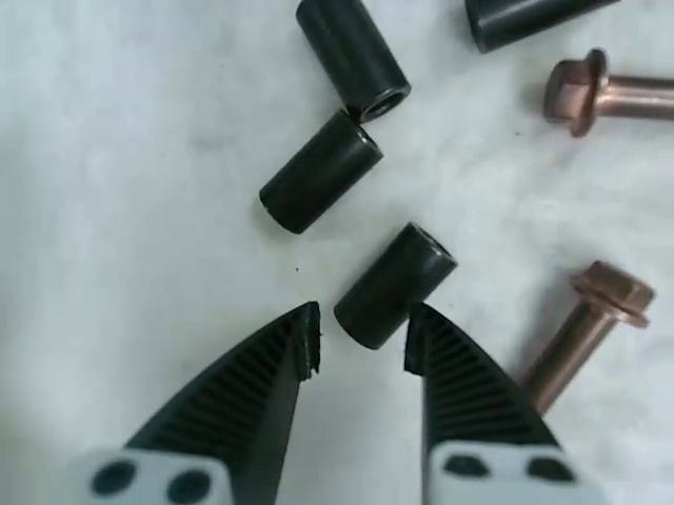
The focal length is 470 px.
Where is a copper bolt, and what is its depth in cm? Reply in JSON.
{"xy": [591, 316], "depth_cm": 11.5}
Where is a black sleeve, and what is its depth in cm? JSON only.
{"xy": [396, 283], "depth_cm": 12.6}
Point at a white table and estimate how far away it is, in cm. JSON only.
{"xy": [126, 158], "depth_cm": 15.9}
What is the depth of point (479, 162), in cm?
12.8
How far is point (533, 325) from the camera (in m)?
0.129
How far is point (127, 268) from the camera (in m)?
0.162
